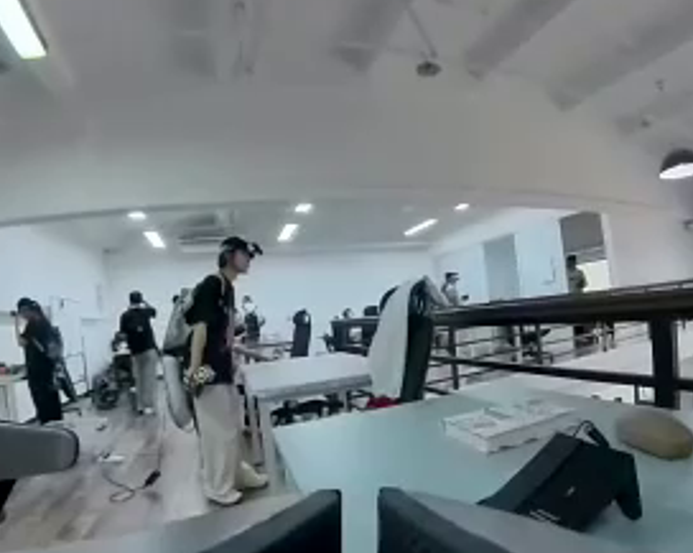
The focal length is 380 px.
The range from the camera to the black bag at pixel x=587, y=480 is 0.36 metres.
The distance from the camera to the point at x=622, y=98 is 4.12 metres.
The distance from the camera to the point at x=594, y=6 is 2.96 metres.
